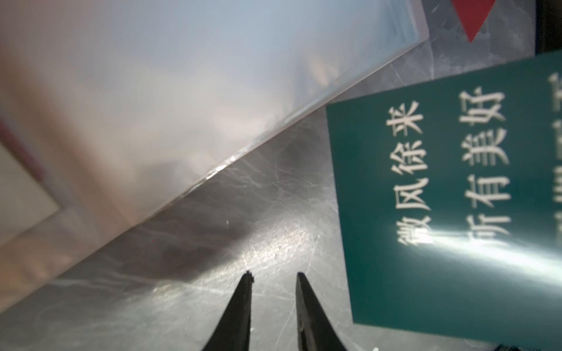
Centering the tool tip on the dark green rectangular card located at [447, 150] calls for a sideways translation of 6.0 cm right.
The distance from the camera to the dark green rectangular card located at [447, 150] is 6.8 cm.
